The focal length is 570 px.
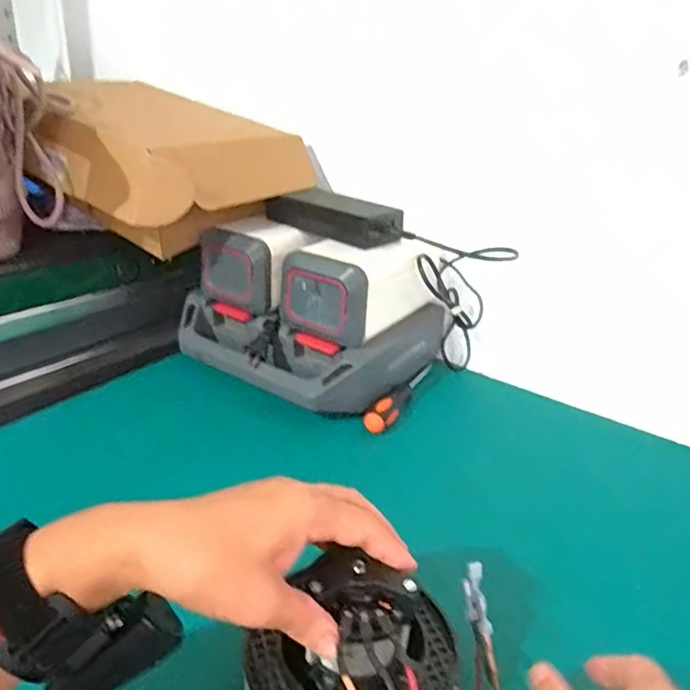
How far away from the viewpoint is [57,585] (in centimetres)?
23.9

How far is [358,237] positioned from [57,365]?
40.8cm

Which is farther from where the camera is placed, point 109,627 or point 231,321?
point 231,321

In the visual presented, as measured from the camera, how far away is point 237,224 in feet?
2.241

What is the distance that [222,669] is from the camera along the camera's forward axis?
0.348 m

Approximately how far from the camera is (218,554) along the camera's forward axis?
26.0cm

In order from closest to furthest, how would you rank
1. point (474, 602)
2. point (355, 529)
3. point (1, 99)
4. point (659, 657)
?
1. point (355, 529)
2. point (474, 602)
3. point (659, 657)
4. point (1, 99)

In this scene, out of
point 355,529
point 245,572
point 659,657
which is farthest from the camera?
point 659,657

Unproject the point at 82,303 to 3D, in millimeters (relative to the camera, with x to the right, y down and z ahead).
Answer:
(-325, -51, 696)

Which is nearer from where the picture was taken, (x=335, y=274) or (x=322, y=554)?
(x=322, y=554)

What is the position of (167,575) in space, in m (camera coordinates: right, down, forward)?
(-0.079, 0.103, 0.250)

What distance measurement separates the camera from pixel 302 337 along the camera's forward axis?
66.0cm

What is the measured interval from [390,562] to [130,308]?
0.559 m

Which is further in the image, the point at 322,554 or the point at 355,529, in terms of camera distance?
the point at 322,554

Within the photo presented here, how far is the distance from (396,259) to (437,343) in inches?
6.42

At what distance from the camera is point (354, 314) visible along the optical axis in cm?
61.1

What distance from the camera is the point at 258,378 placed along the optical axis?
633 millimetres

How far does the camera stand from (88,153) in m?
0.643

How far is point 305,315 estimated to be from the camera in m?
0.638

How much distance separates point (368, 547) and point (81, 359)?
0.565m

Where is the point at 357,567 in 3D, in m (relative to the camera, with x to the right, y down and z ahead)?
(0.007, 0.123, 0.313)

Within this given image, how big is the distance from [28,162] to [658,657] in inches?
33.03

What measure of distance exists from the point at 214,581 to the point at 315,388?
35.7cm
